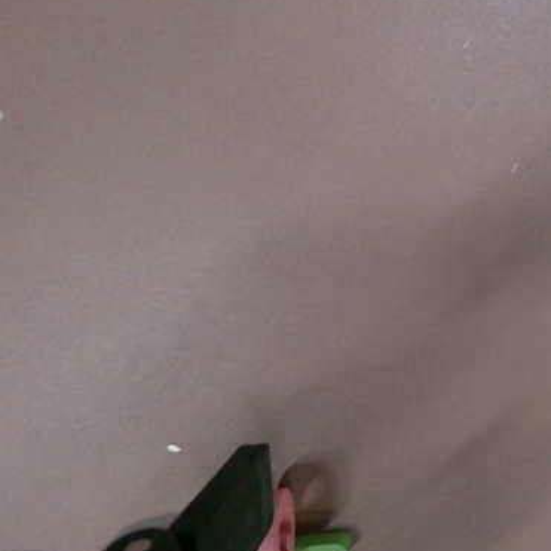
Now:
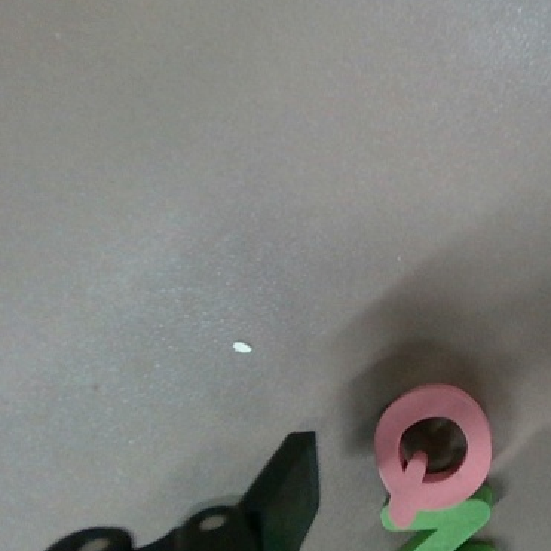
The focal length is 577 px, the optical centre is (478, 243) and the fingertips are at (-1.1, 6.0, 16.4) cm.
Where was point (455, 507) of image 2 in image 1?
[321, 550]
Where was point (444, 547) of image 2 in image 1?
out of view
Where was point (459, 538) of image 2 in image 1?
out of view
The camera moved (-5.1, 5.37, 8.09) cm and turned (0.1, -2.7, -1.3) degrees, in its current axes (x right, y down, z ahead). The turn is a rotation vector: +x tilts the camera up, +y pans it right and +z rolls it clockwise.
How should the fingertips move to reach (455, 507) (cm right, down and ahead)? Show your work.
In image 1: (321, 550)
Lens distortion: small
Without the rotation = (321, 550) rotated by (-0.1, 2.7, 1.3) degrees = (343, 544)
Shift in x = 343 - 455 = -112 px
Pixels from centre = 343 - 478 = -135 px
Depth = (focal length * move right - pixels from centre * move ahead) / shift = (577 * (-5.1) - (-135) * 8.09) / (-112) = (-2942.7 - (-1092.15)) / (-112) = -1850.55 / (-112) = 16.5 cm
Right of the camera = (x - centre x) * depth / focal length = (455 - 478) * 16.5 / 577 = -0.7 cm
Down from the camera = (y - centre y) * depth / focal length = (507 - 243) * 16.5 / 577 = 7.5 cm
From the fingertips = (right, down, depth) - fingertips = (-0.7, 7.5, 16.5) - (-1.1, 6.0, 16.4) = (0.4, 1.5, 0.1) cm
Between the fingers? maybe
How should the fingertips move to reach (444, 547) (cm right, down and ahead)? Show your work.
In image 1: out of view, so can't triangulate
Estimated depth: about 16.6 cm
Right of the camera = (x - centre x) * depth / focal length = (444 - 478) * 16.6 / 577 = -1.0 cm
Down from the camera = (y - centre y) * depth / focal length = (547 - 243) * 16.6 / 577 = 8.7 cm
From the fingertips = (right, down, depth) - fingertips = (-1.0, 8.7, 16.6) - (-1.1, 6.0, 16.4) = (0.1, 2.7, 0.2) cm
Between the fingers? no
